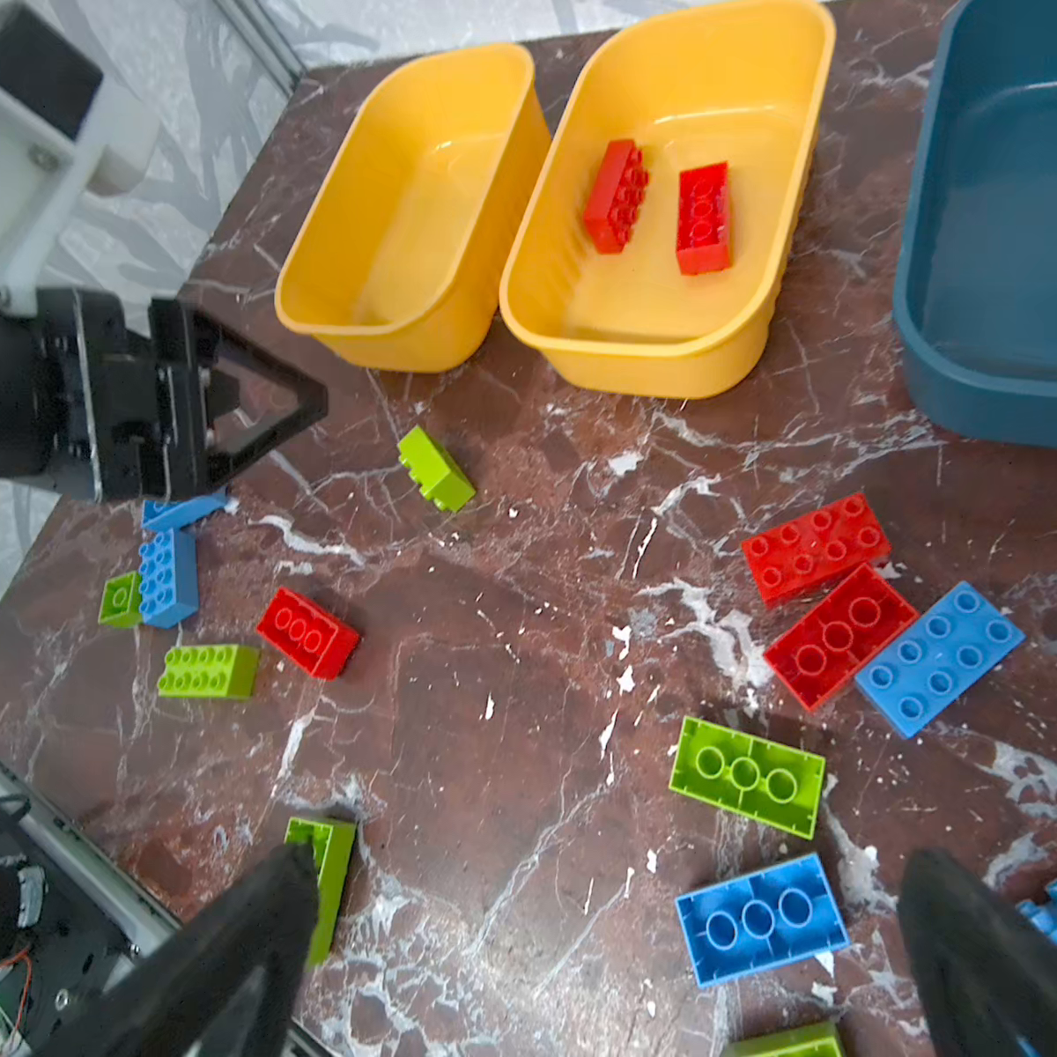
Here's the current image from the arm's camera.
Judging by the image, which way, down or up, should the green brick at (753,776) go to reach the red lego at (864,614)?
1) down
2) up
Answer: 2
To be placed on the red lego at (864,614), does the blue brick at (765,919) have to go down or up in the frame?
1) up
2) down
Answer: 1
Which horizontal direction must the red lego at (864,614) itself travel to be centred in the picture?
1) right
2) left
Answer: 2
